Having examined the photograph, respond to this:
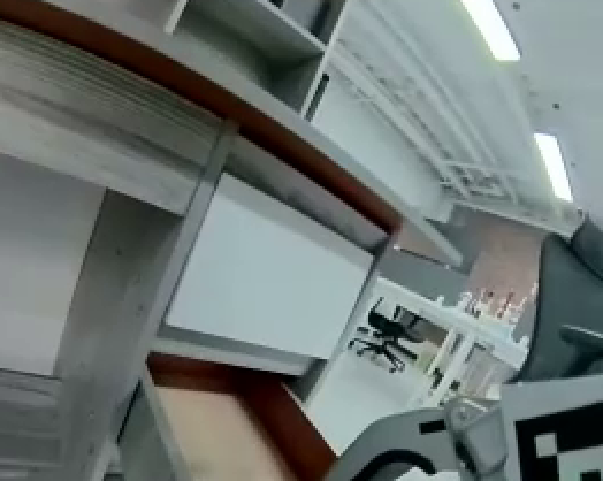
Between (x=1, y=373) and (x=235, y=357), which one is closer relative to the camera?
(x=235, y=357)

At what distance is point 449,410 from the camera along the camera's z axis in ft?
0.555

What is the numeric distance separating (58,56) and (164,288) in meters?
0.169

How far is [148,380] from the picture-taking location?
24.2 cm

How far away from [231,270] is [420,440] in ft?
0.598

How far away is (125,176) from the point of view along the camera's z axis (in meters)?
0.207

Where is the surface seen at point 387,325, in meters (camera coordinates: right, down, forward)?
(0.945, 0.878, 3.706)

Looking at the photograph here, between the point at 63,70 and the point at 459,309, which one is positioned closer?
the point at 63,70

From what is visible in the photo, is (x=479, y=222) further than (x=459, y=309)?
Yes

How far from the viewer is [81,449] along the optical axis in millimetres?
263

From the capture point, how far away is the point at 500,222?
4.994 m

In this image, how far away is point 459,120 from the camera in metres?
3.900

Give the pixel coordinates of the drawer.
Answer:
[233,433]

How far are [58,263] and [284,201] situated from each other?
39.5 centimetres

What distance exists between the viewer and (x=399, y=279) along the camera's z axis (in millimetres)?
2666

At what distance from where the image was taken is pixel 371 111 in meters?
4.281

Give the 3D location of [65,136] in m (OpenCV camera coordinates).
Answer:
(-0.133, -0.069, 0.178)

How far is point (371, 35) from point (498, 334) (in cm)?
267.6
